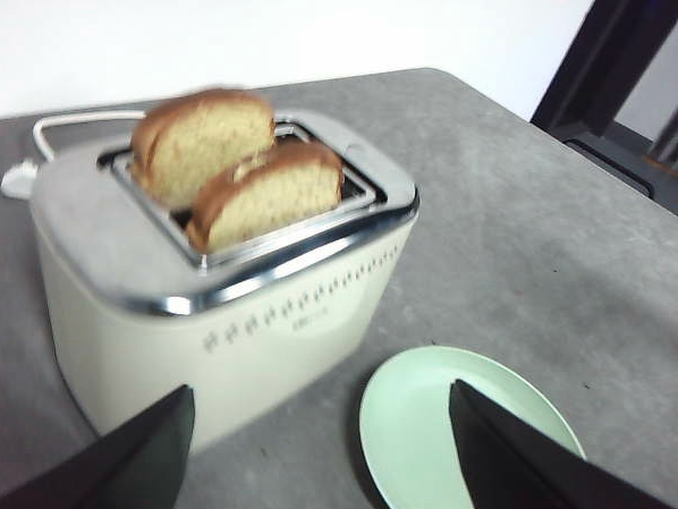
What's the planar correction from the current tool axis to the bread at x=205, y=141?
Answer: 3.0 inches left, then 1.3 inches up
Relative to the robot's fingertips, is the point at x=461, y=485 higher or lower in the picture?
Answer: lower
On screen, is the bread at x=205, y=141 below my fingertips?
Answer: no
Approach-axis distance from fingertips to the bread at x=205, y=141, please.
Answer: 9.3 inches
